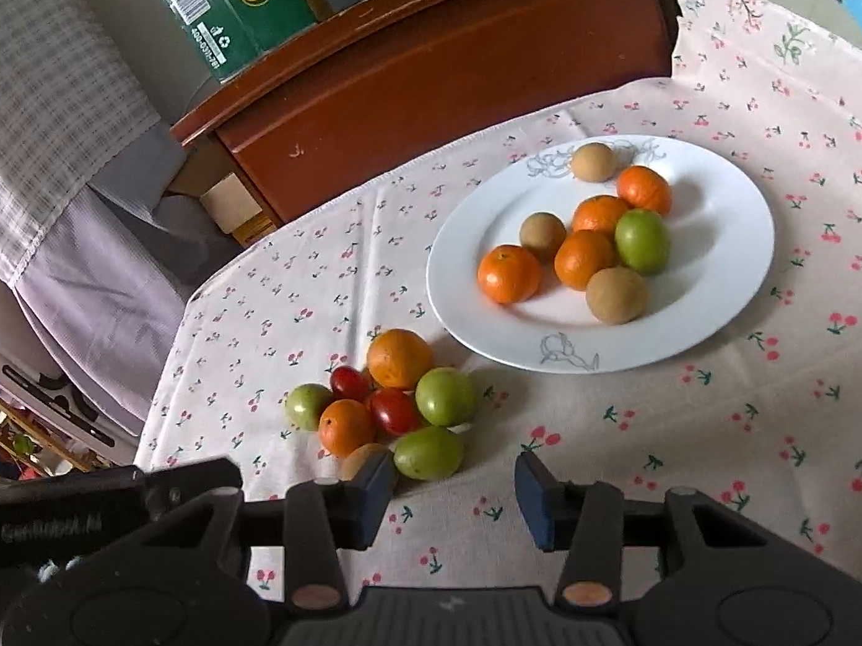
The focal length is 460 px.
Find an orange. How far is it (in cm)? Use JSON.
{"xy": [510, 273], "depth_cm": 23.3}
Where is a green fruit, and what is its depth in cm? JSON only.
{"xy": [427, 455], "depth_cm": 19.3}
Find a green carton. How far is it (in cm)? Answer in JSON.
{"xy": [238, 2], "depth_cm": 26.9}
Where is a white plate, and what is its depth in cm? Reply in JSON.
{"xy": [720, 223], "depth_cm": 21.6}
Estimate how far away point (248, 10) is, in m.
0.276
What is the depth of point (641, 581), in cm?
13.9
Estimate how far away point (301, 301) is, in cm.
35.8
